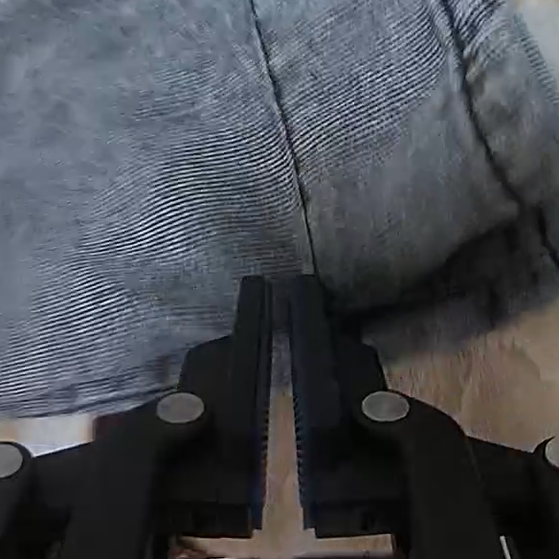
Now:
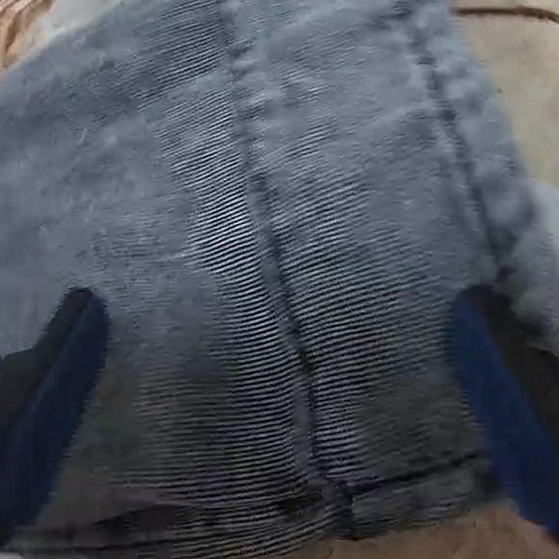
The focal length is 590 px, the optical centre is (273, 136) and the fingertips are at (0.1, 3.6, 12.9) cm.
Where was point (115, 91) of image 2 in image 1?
out of view
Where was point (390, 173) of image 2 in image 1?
[373, 0]
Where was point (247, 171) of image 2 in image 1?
[249, 19]
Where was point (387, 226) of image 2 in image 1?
[372, 51]
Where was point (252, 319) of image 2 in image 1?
[265, 161]
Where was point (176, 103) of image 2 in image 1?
out of view
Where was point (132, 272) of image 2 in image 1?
[156, 130]
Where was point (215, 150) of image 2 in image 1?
[220, 4]
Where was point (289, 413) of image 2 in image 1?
[299, 246]
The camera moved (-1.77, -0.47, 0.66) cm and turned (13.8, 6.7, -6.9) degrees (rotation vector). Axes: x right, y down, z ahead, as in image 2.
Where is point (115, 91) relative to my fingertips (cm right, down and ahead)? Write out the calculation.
Same point in image 1: out of view, so can't triangulate
Depth by eye ≈ 19.5 cm
Right of the camera ≈ -5.4 cm
Down from the camera ≈ -1.5 cm
Offset = (right, down, depth) - fingertips = (-5.4, -1.5, 19.5) - (0.1, 3.6, 12.9) = (-5.5, -5.1, 6.6) cm
Would closing now pinch that exact spot? no
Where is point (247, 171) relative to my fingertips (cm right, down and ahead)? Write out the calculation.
Same point in image 1: (249, 19)
Lens distortion: small
With the camera's turn undone = (249, 19) rotated by (-13.8, -6.7, 6.9) degrees = (186, 156)
Disparity in x = 186 - 247 = -61 px
Pixels from centre = 186 - 273 = -87 px
Depth = (focal length × move right - pixels from centre × move ahead) / disparity = (590 × (-1.77) - (-87) × 0.66) / (-61) = (-1044.3 - (-57.42)) / (-61) = -986.88 / (-61) = 16.2 cm
Right of the camera = (x - centre x) × depth / focal length = (247 - 273) × 16.2 / 590 = -0.7 cm
Down from the camera = (y - centre y) × depth / focal length = (171 - 136) × 16.2 / 590 = 1.0 cm
Offset = (right, down, depth) - fingertips = (-0.7, 1.0, 16.2) - (0.1, 3.6, 12.9) = (-0.8, -2.6, 3.3) cm
Would closing now pinch that exact spot? no
